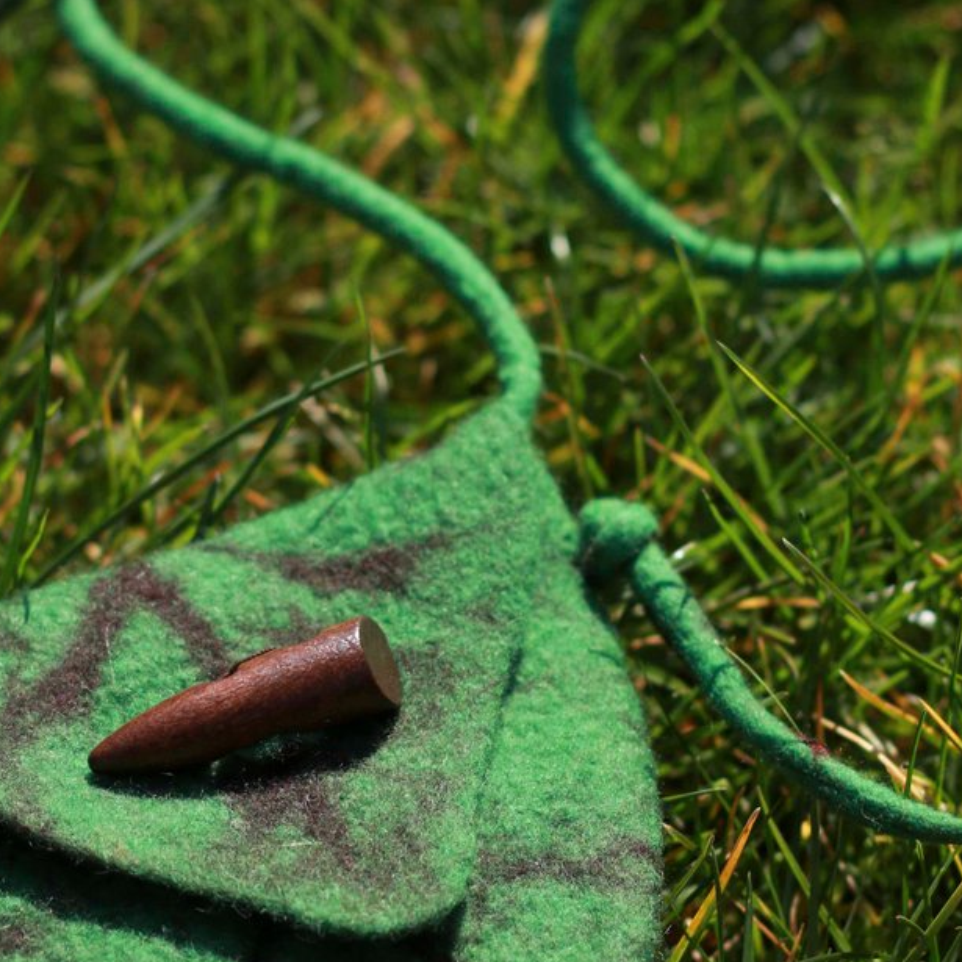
width across the pointed wooden peg (mm): 10
the green felt pouch at column 260, row 865–the pointed wooden peg at column 262, row 701 distance (mm): 21
